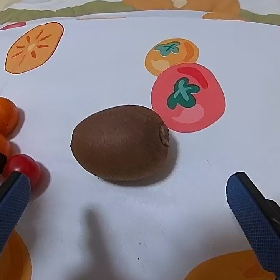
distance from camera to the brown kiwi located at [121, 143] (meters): 0.137
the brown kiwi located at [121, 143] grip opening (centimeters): 6.3
